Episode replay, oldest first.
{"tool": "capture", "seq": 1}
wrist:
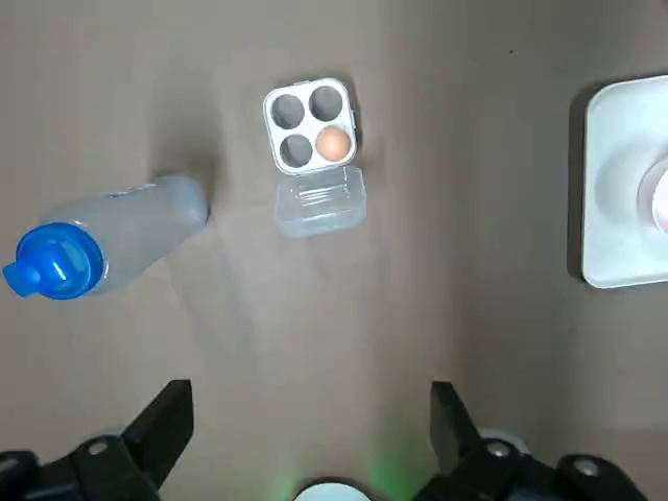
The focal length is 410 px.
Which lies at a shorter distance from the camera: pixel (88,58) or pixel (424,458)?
The nearer one is pixel (88,58).

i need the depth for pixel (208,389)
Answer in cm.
Approximately 63.8 cm.

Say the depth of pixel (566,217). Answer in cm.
The camera is 54.0 cm from pixel (566,217).

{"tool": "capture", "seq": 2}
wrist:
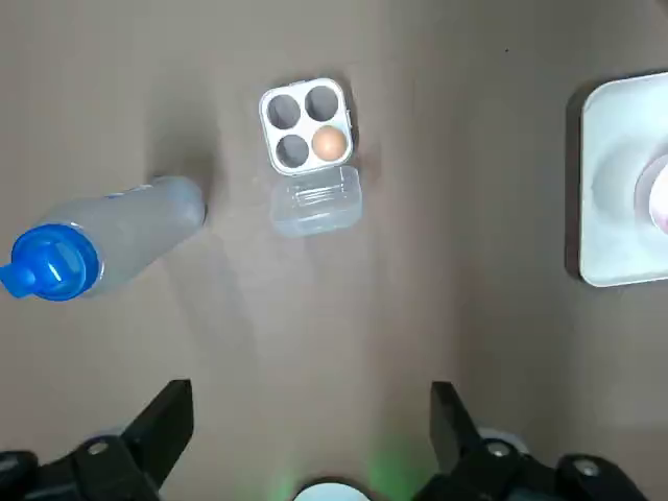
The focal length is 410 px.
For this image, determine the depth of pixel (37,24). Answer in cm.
About 49.0 cm from the camera.

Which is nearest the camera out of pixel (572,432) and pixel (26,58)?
That would be pixel (26,58).

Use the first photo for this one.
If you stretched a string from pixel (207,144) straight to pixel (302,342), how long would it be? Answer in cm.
Close to 30.9 cm.

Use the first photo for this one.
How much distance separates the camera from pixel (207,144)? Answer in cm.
I'd say 52.8 cm.

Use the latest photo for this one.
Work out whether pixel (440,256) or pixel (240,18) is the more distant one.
Pixel (440,256) is more distant.

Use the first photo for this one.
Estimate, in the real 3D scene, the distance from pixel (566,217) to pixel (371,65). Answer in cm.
I'd say 32.7 cm.

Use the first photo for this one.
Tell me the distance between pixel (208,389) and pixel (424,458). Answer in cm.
It comes to 36.9 cm.

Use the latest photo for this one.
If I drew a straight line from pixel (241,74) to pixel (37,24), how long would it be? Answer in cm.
About 25.2 cm apart.

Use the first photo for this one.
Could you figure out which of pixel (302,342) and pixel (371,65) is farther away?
Farther: pixel (302,342)

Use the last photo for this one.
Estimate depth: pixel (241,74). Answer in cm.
Depth: 50.0 cm.

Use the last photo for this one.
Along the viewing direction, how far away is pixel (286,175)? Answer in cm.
I'd say 53.1 cm.

